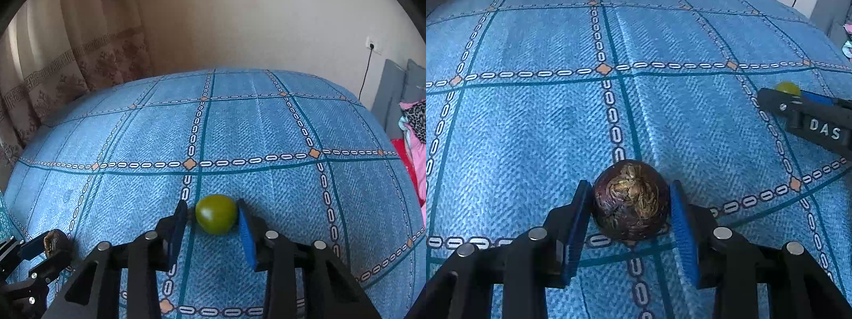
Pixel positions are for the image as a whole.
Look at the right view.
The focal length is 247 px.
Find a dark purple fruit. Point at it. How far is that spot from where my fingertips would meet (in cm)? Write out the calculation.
Where the fingertips would meet: at (628, 191), depth ≈ 13.1 cm
Dark purple fruit: at (630, 199), depth ≈ 10.5 cm
Forward = object depth - fingertip depth = 10.5 - 13.1 = -2.6 cm
Right of the fingertips ≈ 0.1 cm
Down from the fingertips ≈ -0.2 cm
Straight-line distance = sqrt(forward^2 + right^2 + down^2) = sqrt((-2.6)^2 + 0.1^2 + (-0.2)^2) = 2.6 cm
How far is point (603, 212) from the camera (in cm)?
10.7
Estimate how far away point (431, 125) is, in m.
0.14
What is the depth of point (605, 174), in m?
0.12
